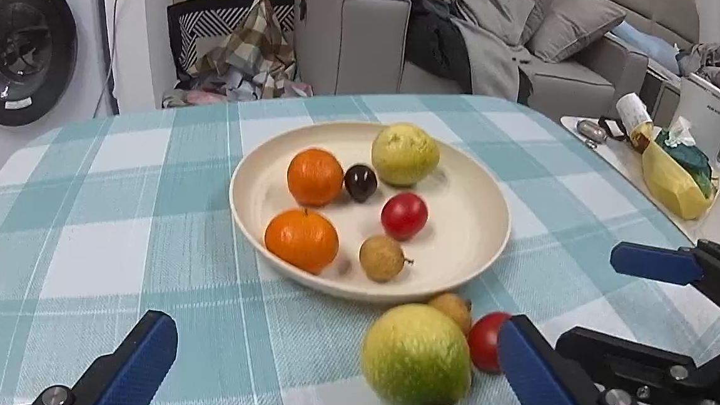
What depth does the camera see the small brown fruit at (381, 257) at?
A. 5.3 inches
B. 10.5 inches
B
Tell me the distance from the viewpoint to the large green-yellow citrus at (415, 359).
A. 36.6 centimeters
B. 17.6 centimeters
B
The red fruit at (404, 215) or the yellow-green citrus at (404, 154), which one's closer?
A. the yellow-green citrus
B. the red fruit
B
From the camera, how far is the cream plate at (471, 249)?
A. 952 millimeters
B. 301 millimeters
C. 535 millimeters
B
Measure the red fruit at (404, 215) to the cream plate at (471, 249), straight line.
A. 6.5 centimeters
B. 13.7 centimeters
A
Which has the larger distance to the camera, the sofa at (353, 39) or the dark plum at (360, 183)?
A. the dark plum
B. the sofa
B
